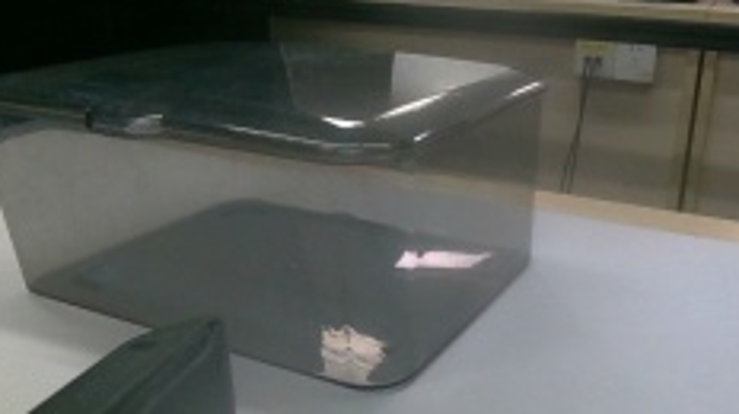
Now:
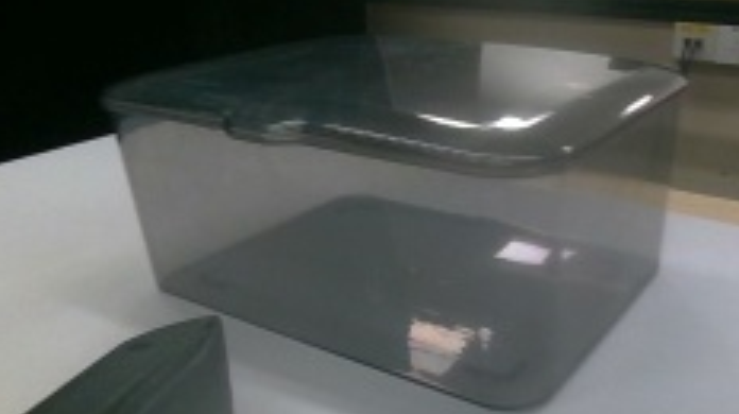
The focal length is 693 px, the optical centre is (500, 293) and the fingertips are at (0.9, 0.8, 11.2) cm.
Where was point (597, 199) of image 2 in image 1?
[456, 191]
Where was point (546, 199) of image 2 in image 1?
[400, 187]
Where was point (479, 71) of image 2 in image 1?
[351, 72]
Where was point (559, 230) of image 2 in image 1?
[417, 220]
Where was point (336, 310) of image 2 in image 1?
[206, 303]
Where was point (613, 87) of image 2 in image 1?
[476, 86]
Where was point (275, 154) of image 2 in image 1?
[142, 151]
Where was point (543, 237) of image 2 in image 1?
[401, 226]
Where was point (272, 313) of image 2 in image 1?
[145, 310]
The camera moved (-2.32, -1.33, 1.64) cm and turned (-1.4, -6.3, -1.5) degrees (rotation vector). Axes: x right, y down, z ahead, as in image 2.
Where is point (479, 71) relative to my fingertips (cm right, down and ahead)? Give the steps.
Same point in image 1: (351, 72)
Lens distortion: small
Without the rotation = (351, 72) rotated by (1.4, 6.3, 1.5) degrees = (434, 54)
Disparity in x = 434 − 479 = -45 px
Pixels from centre = 434 − 500 = -66 px
Depth = (focal length × move right − pixels from centre × move ahead) / disparity = (693 × (-2.32) − (-66) × 1.64) / (-45) = (-1607.76 − (-108.24)) / (-45) = -1499.52 / (-45) = 33.3 cm
Right of the camera = (x − centre x) × depth / focal length = (479 − 500) × 33.3 / 693 = -1.0 cm
Down from the camera = (y − centre y) × depth / focal length = (71 − 293) × 33.3 / 693 = -10.7 cm
From the fingertips = (right, down, depth) − fingertips = (-1.0, -10.7, 33.3) − (0.9, 0.8, 11.2) = (-1.9, -11.5, 22.1) cm
Is that point where the fingertips would close? no
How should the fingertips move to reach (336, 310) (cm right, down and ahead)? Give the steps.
Same point in image 1: (206, 303)
Lens distortion: small
Without the rotation = (206, 303) rotated by (1.4, 6.3, 1.5) degrees = (292, 280)
Disparity in x = 292 − 336 = -44 px
Pixels from centre = 292 − 500 = -208 px
Depth = (focal length × move right − pixels from centre × move ahead) / disparity = (693 × (-2.32) − (-208) × 1.64) / (-44) = (-1607.76 − (-341.12)) / (-44) = -1266.64 / (-44) = 28.8 cm
Right of the camera = (x − centre x) × depth / focal length = (336 − 500) × 28.8 / 693 = -6.8 cm
Down from the camera = (y − centre y) × depth / focal length = (310 − 293) × 28.8 / 693 = 0.7 cm
From the fingertips = (right, down, depth) − fingertips = (-6.8, 0.7, 28.8) − (0.9, 0.8, 11.2) = (-7.7, -0.1, 17.6) cm
Is that point where the fingertips would close? no
